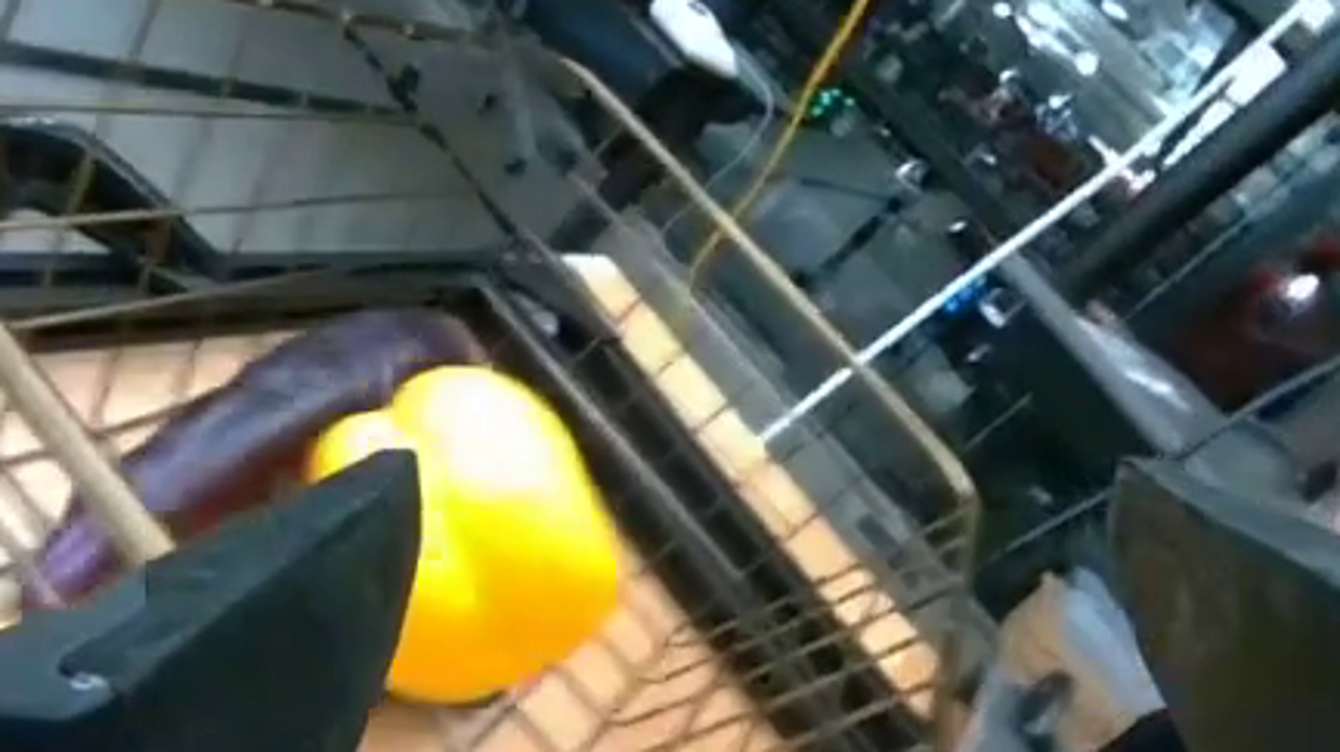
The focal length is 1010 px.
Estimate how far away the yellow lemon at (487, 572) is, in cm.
24.9
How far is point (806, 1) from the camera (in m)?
3.091
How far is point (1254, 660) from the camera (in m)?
0.080
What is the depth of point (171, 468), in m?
0.235
